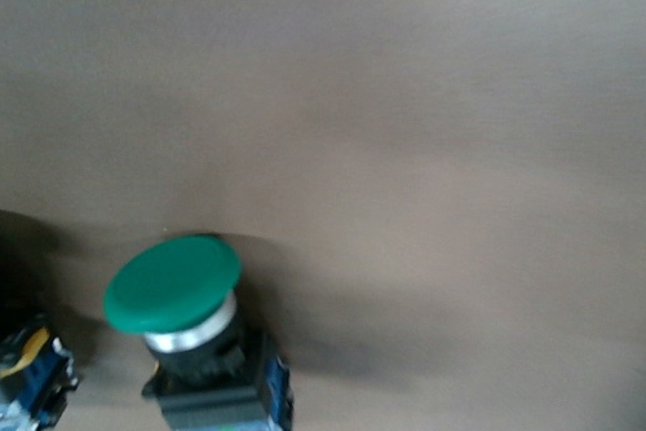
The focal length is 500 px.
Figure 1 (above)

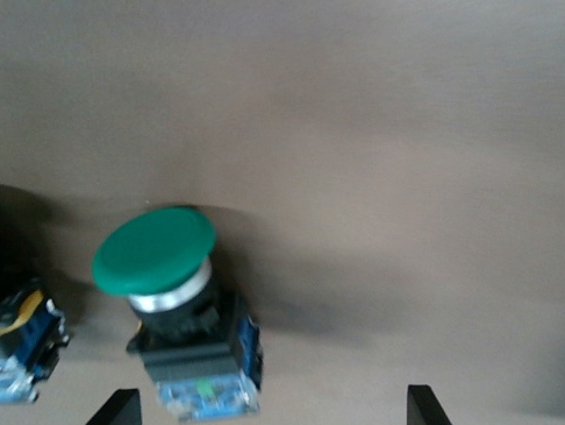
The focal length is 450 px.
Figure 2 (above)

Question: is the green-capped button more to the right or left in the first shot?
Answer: Left.

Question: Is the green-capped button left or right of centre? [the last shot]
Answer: Left.

